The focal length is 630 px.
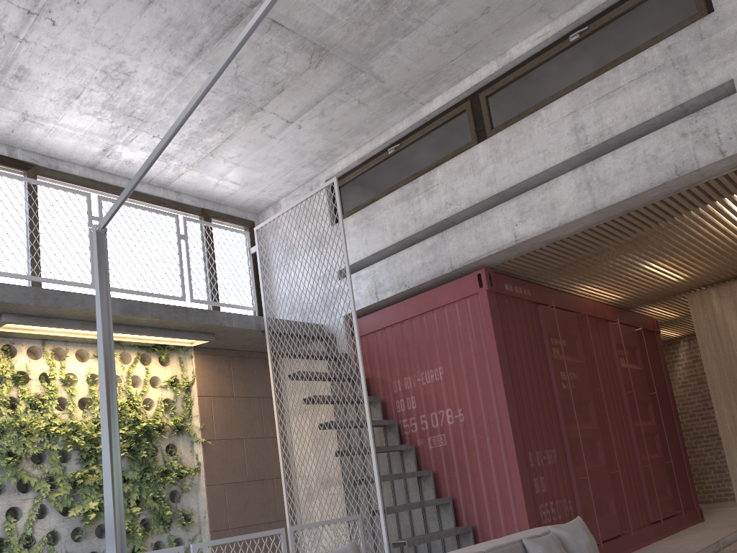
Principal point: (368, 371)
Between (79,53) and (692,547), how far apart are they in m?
7.77

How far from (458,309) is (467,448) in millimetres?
1420

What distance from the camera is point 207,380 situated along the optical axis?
23.9ft

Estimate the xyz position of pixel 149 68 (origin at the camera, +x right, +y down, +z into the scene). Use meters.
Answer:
(-1.95, -2.70, 5.61)

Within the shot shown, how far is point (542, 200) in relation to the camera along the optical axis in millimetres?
5728

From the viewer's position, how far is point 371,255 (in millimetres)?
7188

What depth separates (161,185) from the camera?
7599 mm

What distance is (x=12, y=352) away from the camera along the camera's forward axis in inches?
240

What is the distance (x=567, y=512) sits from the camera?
642cm

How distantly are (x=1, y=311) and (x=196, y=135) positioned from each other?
2750 mm

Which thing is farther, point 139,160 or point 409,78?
point 139,160

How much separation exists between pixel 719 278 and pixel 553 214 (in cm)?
386

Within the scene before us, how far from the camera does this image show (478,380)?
626cm

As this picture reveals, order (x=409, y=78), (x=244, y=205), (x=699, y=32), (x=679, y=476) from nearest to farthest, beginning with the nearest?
(x=699, y=32)
(x=409, y=78)
(x=244, y=205)
(x=679, y=476)

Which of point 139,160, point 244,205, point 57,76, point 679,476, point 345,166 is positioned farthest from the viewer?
point 679,476

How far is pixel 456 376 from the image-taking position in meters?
6.45

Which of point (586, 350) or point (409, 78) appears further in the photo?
point (586, 350)

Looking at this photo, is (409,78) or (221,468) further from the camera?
(221,468)

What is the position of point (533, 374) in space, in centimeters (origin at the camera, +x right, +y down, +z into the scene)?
(172, 3, 657)

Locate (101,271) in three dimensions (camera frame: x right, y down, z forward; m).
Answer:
(-1.36, -0.51, 3.22)

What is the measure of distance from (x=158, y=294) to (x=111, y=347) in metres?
3.11

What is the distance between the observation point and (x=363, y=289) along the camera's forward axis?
724cm

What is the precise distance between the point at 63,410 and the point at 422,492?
371 centimetres
